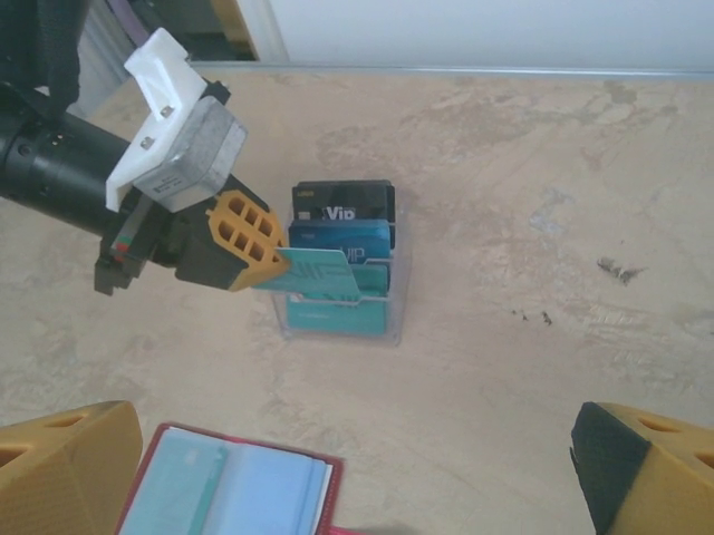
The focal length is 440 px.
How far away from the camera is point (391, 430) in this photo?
32.2 cm

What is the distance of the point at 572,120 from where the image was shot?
47.5 cm

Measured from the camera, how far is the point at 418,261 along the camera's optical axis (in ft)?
1.337

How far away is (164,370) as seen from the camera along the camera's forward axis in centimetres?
39.6

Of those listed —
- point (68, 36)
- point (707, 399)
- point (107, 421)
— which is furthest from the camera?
point (707, 399)

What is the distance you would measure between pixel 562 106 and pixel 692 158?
0.141m

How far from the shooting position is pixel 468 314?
365 millimetres

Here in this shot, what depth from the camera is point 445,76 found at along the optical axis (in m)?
0.575

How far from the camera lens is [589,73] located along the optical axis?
1.695 ft

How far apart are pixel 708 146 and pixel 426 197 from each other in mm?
269

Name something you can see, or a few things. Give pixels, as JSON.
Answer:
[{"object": "clear tray", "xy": [398, 292]}]

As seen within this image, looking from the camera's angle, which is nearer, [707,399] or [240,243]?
[240,243]

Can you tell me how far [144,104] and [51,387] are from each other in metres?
0.485

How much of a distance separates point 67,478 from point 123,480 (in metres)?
0.018

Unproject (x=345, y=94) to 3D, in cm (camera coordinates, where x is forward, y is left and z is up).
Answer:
(60.1, 1.2, 23.4)

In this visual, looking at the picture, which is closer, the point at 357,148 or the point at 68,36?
the point at 68,36

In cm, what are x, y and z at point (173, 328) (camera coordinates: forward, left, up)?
(42.3, 17.5, -6.1)

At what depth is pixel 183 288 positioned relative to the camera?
45.1 cm
